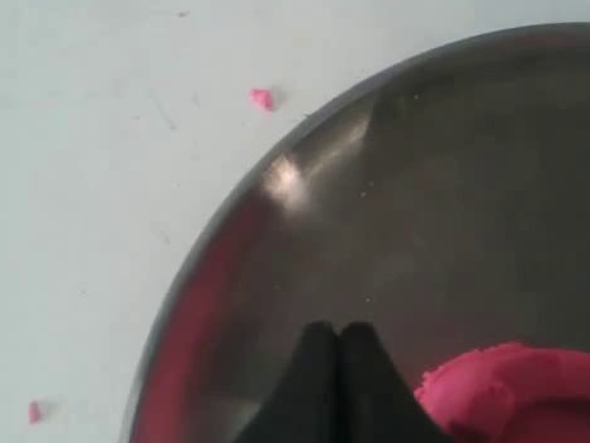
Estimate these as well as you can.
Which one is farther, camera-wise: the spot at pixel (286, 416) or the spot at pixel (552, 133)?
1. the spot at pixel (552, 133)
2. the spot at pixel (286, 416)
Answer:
1. the spot at pixel (552, 133)
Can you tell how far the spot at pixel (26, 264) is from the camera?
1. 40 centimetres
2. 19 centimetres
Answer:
2. 19 centimetres
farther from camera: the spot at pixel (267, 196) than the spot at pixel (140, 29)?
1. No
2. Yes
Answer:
1. No
